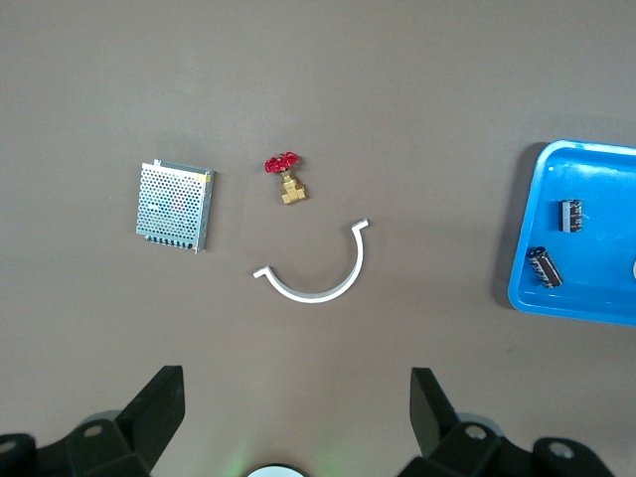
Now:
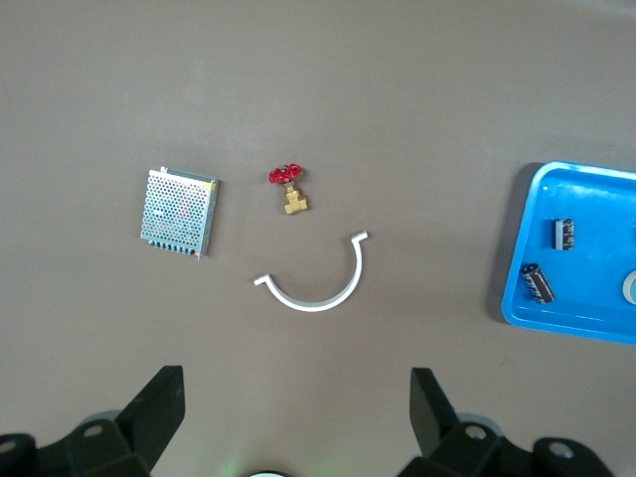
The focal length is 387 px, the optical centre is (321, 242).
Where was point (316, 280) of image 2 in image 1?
[317, 271]
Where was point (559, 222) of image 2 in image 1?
[566, 203]
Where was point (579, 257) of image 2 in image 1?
[588, 239]
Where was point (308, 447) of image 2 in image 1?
[314, 440]
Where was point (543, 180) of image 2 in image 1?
[548, 160]
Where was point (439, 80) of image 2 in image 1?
[438, 60]
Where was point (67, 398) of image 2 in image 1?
[70, 398]
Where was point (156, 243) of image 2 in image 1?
[153, 239]
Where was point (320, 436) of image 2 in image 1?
[326, 429]
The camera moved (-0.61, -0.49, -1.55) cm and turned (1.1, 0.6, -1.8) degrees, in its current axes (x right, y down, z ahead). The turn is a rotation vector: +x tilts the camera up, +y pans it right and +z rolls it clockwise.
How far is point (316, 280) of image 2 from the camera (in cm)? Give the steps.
Match in image 1: (317, 271)
Lens distortion: small
With the camera's turn undone = (317, 271) rotated by (-1.1, -0.6, 1.8) degrees = (312, 278)
Disparity in x = 312 - 316 = -4 px, too small to triangulate
Estimated depth: about 64.6 cm
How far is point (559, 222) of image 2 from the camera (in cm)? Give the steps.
Match in image 1: (566, 203)
Lens distortion: small
With the camera's turn undone = (566, 203) rotated by (-1.1, -0.6, 1.8) degrees = (561, 218)
Disparity in y = 218 - 222 = -4 px, too small to triangulate
Estimated depth: about 58.8 cm
